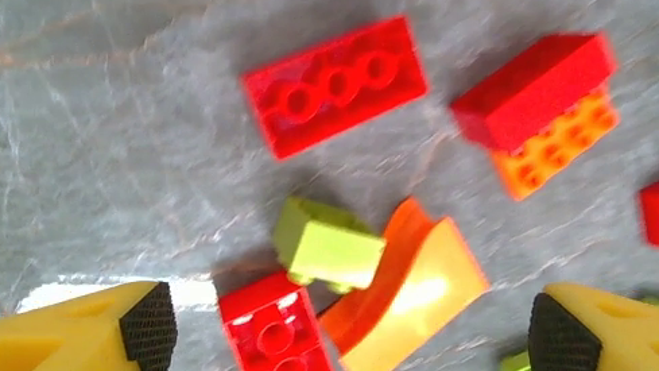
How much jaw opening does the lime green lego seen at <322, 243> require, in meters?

I'd put it at 0.04 meters.

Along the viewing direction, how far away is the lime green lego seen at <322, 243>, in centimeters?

Depth: 19 centimeters.

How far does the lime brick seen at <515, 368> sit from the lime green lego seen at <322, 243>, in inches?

Close to 5 inches.

